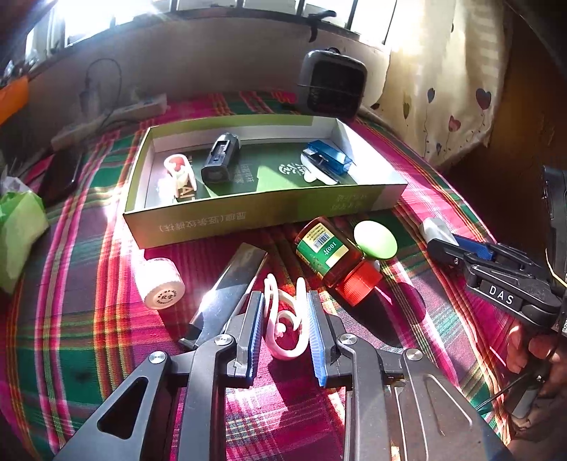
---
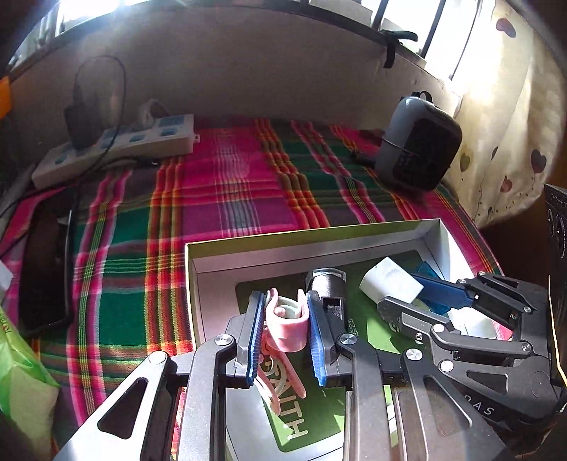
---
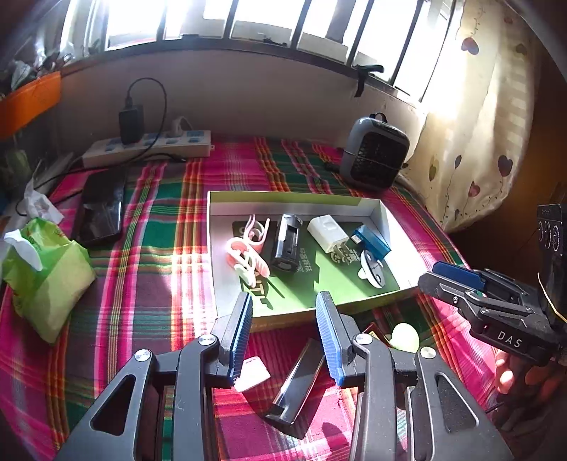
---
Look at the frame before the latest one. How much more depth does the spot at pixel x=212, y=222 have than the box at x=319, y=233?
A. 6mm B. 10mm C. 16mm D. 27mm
D.
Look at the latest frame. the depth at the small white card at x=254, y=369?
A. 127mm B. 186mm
A.
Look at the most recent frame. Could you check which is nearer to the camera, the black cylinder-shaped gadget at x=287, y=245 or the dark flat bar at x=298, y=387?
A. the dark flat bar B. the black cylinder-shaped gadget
A.
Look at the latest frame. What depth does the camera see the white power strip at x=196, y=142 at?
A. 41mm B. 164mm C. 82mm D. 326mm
D.
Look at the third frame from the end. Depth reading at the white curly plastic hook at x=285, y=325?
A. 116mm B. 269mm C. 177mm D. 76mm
A.
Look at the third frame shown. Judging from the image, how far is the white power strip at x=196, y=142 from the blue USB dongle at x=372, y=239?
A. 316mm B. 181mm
A.
